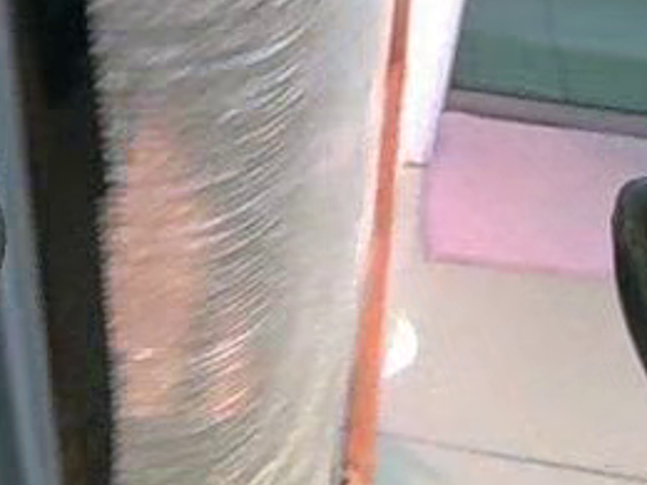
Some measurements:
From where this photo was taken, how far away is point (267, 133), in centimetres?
13.9 centimetres

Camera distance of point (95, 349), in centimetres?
15.9 centimetres

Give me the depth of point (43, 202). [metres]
0.138 metres

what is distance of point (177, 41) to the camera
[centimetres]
12.1 centimetres

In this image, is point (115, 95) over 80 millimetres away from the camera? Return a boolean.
True

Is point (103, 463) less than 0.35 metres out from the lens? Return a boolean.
True

